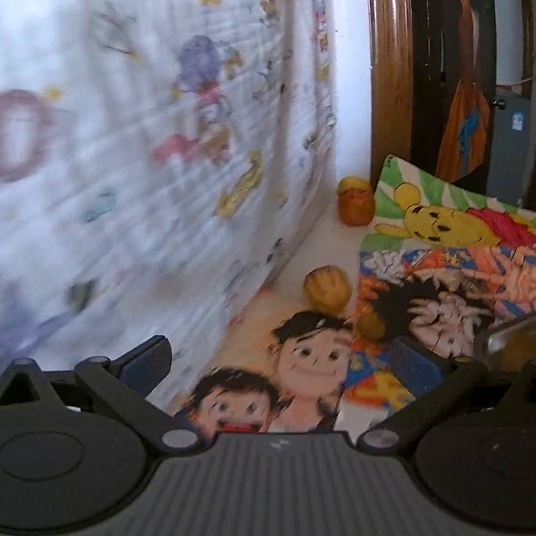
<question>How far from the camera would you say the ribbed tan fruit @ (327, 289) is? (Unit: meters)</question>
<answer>0.351</answer>
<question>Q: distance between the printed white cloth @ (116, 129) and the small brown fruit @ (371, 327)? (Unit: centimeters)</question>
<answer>28.6</answer>
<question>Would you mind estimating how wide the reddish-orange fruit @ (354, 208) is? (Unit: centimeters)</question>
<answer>6.1</answer>
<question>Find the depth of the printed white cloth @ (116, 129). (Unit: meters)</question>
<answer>0.135</answer>
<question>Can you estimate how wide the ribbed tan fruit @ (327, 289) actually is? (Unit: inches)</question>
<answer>2.1</answer>
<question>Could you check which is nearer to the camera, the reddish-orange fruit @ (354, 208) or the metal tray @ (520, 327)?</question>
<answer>metal tray</answer>
